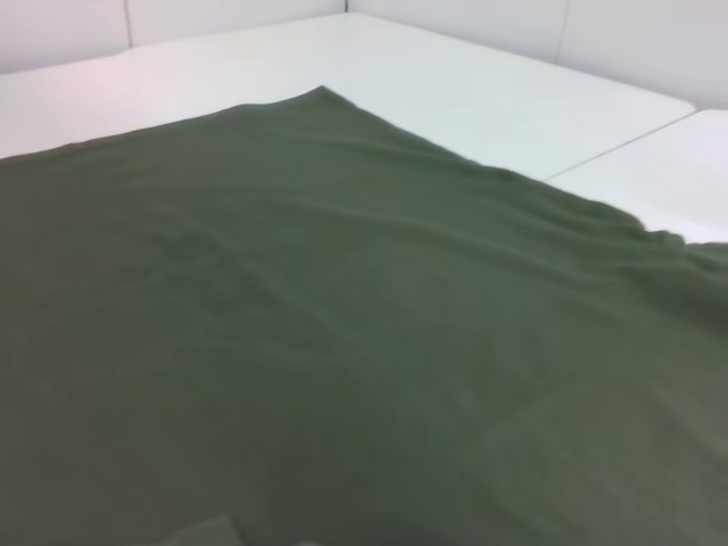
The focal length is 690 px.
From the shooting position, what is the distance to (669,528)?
0.290m

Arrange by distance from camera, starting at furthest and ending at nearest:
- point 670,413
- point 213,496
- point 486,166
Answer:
point 486,166, point 670,413, point 213,496

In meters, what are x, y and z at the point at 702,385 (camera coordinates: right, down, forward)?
(0.181, 0.056, 0.366)

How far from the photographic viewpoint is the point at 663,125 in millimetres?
708

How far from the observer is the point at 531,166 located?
61.1 cm

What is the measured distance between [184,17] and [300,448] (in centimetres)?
74.7

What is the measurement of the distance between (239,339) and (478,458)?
14.9 centimetres

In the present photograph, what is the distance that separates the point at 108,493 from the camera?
298 mm

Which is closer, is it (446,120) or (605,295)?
(605,295)

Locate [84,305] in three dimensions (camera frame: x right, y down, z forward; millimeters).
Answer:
(-161, 17, 412)

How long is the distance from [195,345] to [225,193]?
0.616 ft

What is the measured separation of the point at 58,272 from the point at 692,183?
49.8 cm

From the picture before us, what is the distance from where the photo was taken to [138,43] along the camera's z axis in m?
0.878

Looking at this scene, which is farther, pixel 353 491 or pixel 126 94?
pixel 126 94

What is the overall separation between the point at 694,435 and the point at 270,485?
0.665 feet

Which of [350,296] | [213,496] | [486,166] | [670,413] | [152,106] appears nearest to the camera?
[213,496]

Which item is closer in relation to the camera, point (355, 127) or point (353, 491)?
point (353, 491)

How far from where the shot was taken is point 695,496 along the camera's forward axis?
0.305m

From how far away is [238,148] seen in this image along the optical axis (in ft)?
2.029

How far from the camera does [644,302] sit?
42.6 cm

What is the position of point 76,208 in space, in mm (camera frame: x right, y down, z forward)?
(-206, -51, 513)

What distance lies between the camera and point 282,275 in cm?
44.6

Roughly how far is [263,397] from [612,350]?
0.636ft
